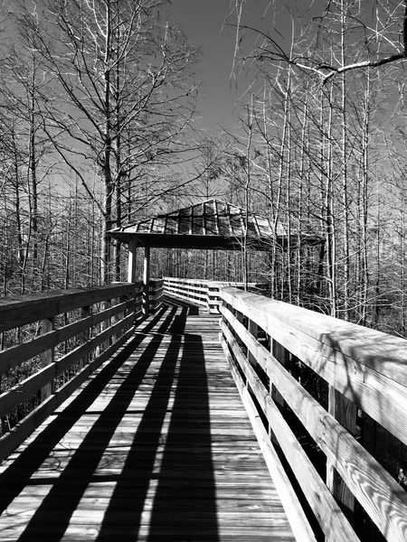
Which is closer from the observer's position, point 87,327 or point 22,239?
point 87,327

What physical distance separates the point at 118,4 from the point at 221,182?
6.62 meters

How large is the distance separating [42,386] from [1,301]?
2.92 feet

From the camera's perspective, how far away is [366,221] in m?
10.6

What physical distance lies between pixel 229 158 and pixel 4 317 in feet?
27.1

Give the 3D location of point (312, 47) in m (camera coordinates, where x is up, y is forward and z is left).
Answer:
(1.68, 2.88, -0.82)

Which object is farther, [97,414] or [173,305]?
[173,305]

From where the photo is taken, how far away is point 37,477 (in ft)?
8.28

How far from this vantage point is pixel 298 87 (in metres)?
7.18

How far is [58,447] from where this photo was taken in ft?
9.74

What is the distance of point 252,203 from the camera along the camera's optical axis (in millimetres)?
14789

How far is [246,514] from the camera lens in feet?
7.19

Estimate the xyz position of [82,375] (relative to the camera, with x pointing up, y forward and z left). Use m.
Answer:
(-1.25, 4.56, 1.44)

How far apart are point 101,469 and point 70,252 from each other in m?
11.8

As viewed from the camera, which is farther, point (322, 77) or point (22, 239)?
point (22, 239)

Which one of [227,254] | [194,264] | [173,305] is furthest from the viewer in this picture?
[194,264]

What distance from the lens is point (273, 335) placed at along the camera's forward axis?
2.59m

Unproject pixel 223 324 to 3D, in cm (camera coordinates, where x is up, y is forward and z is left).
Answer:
(-99, 705, -38)

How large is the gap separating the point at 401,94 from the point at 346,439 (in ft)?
7.28

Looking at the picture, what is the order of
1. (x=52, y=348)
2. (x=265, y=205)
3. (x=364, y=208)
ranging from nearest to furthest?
(x=52, y=348) → (x=364, y=208) → (x=265, y=205)

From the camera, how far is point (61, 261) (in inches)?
791

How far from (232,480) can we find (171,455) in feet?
1.82

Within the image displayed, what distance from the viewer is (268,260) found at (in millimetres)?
11945
